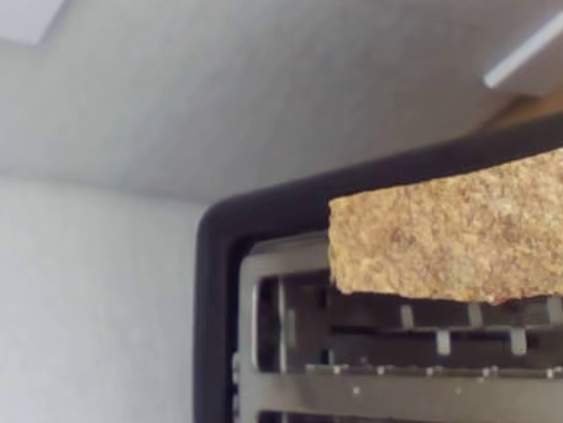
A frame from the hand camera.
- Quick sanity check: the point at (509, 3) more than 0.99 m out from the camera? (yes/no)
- No.
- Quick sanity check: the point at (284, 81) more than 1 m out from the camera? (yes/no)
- No.
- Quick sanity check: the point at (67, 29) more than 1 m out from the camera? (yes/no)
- No.
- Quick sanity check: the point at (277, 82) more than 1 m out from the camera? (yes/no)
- No.
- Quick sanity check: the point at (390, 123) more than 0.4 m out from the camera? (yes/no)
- Yes.
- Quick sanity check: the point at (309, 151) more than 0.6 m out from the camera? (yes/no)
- Yes.
